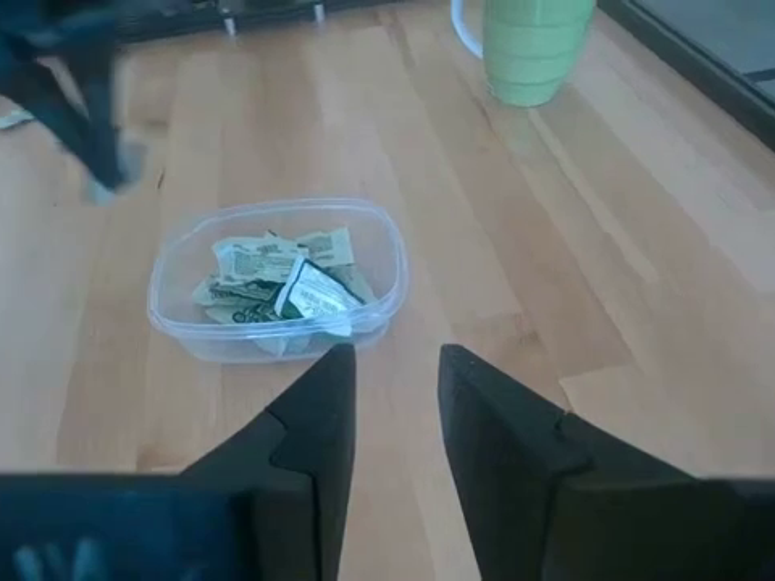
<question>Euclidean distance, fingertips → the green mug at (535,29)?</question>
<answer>39.4 centimetres</answer>
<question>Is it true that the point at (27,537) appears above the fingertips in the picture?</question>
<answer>no</answer>
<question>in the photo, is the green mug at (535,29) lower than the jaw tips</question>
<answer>no</answer>
